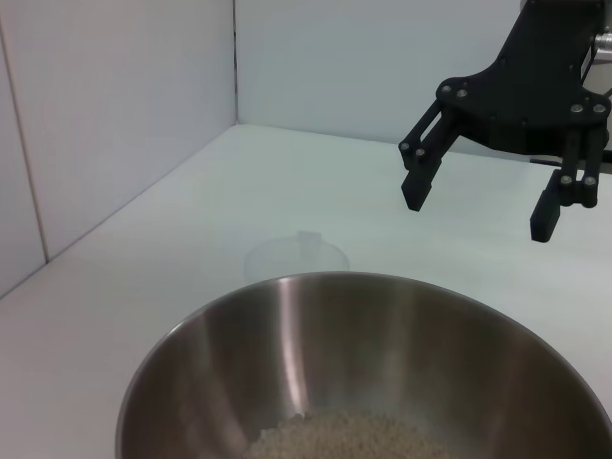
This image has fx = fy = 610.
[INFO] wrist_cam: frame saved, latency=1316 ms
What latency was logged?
The logged latency was 1316 ms.

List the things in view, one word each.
Bowl, grains, gripper, walls, surface

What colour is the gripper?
The gripper is black.

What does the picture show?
A black robot gripper hangs over a white surface, with a shiny metal bowl of pale grains in front and a small clear object behind it.

How far back from the lens is the point seen at column 385, row 359?
39 centimetres

The spot at column 340, row 285 closer than 20 centimetres to the lens?
no

is the spot at column 360, row 251 nearer to camera compared to the rice seen at column 345, row 443
no

